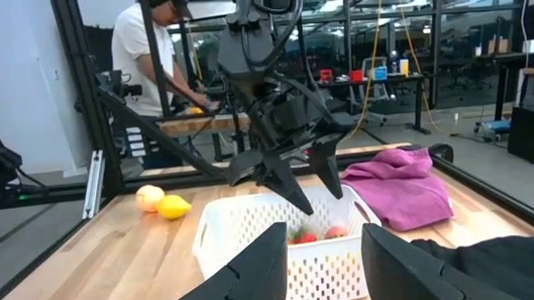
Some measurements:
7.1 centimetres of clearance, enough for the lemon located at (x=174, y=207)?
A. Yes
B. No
A
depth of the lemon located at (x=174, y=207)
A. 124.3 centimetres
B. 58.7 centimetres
B
